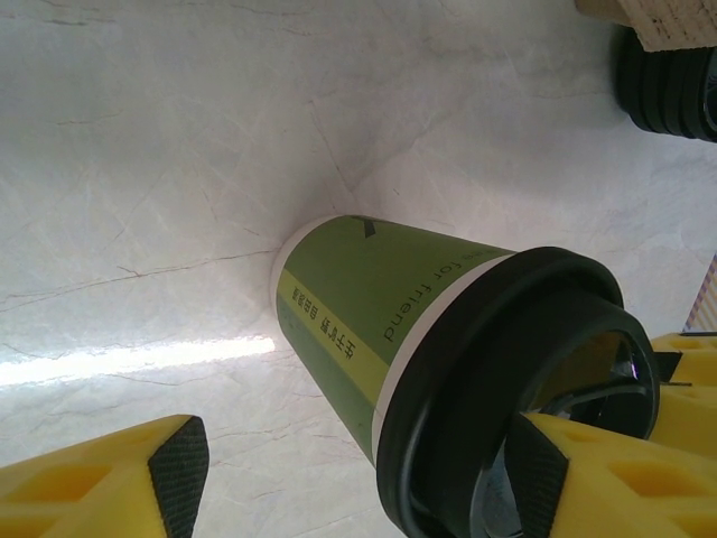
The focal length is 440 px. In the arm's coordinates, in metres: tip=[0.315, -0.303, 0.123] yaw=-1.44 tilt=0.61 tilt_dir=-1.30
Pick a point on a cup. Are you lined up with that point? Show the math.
Cup: pixel (359, 303)
Where the gripper would land, going straight down: (202, 283)
Offset right in the picture ≈ 0.024 m
Offset up in the picture ≈ 0.012 m (measured in the arm's xy plane; from this camera angle, the point appears below the landing spot)
Picture right, in the arm's axes = (cos(yaw), sin(yaw)) = (cos(-1.44), sin(-1.44)) = (0.130, -0.991)
Picture up, in the arm's axes = (-sin(yaw), cos(yaw)) = (0.991, 0.130)
Move = offset right * picture right + offset up * picture up = 0.024 * (0.130, -0.991) + 0.012 * (0.991, 0.130) = (0.015, -0.022) m
Goal = tip + move = (0.315, -0.303) + (0.015, -0.022) = (0.330, -0.325) m
Distance to move = sqrt(0.015^2 + (-0.022)^2) = 0.027 m
Lined up (within 0.02 m)? 0.027 >= 0.02, so no
